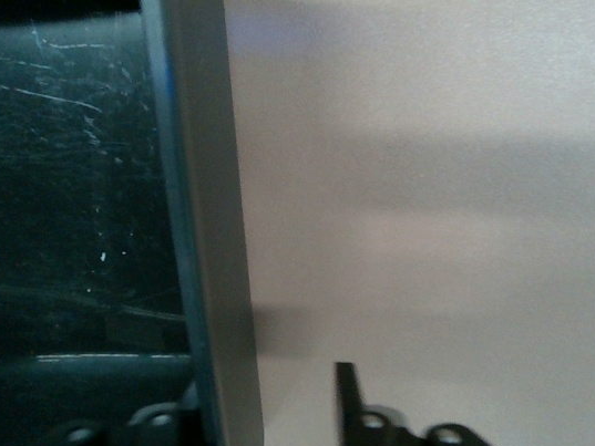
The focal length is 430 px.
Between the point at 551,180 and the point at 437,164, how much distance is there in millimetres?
50

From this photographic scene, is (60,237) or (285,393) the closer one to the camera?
(60,237)

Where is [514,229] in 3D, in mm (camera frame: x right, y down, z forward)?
(95, 3, 185)

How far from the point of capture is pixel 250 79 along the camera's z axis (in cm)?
16.8

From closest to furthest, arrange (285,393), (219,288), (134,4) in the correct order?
(219,288)
(134,4)
(285,393)

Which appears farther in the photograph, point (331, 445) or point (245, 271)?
point (331, 445)

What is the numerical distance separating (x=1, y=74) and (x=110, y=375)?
0.14m

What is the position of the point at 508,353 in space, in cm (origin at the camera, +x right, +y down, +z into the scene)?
(10.3, 6.4, 20.5)

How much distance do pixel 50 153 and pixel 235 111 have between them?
0.259ft

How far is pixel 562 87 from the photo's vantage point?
6.52 inches

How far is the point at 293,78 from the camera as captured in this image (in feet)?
0.55

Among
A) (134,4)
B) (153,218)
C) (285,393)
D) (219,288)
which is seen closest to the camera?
(219,288)

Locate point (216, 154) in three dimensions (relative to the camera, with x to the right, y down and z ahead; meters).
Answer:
(-0.021, -0.018, 0.112)

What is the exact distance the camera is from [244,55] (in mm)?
165

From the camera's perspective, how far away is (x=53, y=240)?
191mm

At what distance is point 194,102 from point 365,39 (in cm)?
10.0

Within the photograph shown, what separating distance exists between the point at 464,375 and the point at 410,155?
0.380ft

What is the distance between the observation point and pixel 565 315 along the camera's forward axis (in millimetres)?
198

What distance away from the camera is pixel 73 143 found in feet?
0.58

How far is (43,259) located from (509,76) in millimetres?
212

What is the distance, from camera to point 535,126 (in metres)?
0.17

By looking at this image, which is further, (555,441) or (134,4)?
(555,441)

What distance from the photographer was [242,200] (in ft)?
0.60
